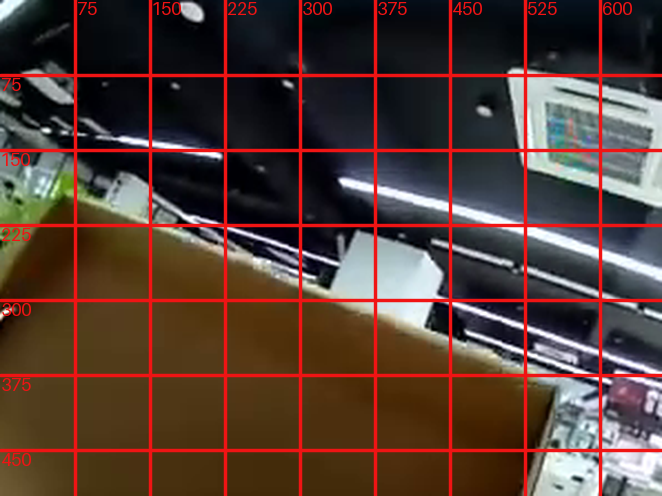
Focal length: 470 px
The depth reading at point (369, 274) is 5.45 metres.
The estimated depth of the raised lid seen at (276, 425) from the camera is 0.15 metres.
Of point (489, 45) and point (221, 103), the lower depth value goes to point (489, 45).
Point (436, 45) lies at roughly 2.38 metres from the camera.
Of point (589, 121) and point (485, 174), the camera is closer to point (589, 121).
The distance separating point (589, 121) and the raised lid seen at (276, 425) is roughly 2.40 metres.
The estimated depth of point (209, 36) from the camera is 3.26 metres.
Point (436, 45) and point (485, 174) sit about 1.20 metres from each other.
